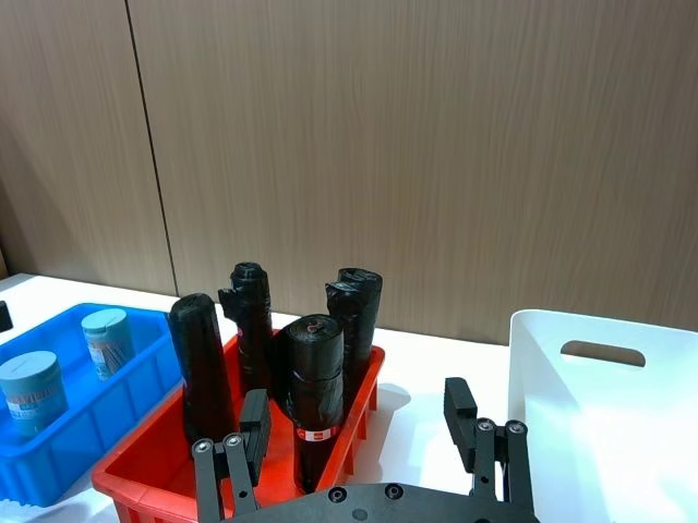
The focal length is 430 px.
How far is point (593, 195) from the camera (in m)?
0.511
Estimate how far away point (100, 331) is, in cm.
50.1
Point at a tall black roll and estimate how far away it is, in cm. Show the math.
Location: (209, 418)
Edges: (181, 371), (223, 365)
Size in the image = sqrt((223 - 181)^2 + (371 - 365)^2) = 42 px
Actual size: about 3.6 cm
Distance from the camera = focal length * actual size / size in the image = 430 * 3.6 / 42 = 36.9 cm
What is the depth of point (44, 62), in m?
0.678
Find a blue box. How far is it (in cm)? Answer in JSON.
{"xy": [41, 465], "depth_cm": 35.7}
